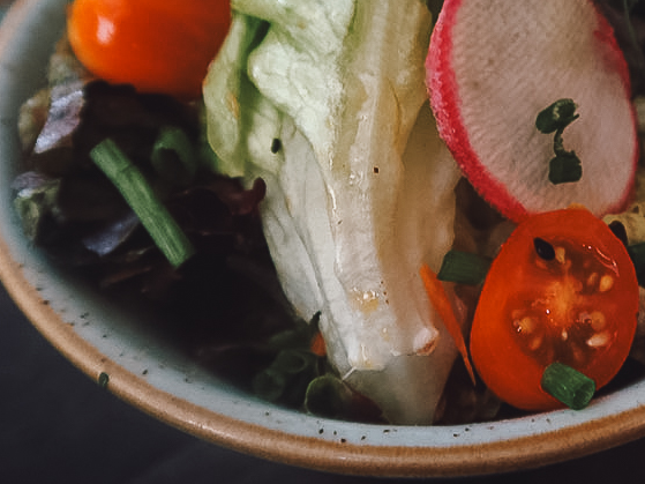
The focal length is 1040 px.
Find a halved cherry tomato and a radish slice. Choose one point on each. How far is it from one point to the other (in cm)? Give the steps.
Halved cherry tomato: at (554, 306), depth ≈ 14.8 cm
Radish slice: at (523, 76), depth ≈ 16.3 cm
Offset in the image plane ≈ 3.3 cm
Depth offset = 16.3 − 14.8 = 1.5 cm
Straight-line distance = √(offset in the image plane² + depth offset²) = √(3.3² + 1.5²) = 3.6 cm
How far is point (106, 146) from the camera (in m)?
0.161
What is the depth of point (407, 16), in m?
0.166
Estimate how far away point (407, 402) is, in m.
0.152
